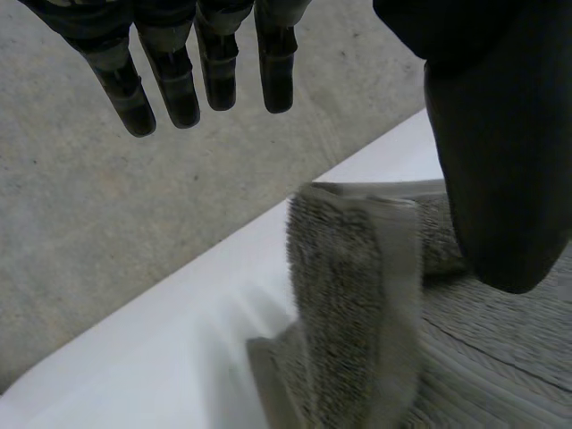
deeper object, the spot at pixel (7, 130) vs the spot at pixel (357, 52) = The spot at pixel (357, 52).
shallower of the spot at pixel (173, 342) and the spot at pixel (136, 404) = The spot at pixel (136, 404).
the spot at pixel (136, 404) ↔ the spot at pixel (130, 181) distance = 29.6cm.
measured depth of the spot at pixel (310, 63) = 55.3cm.
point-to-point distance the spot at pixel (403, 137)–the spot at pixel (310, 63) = 18.6cm.
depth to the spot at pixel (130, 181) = 47.9cm.
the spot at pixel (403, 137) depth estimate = 54.4cm.
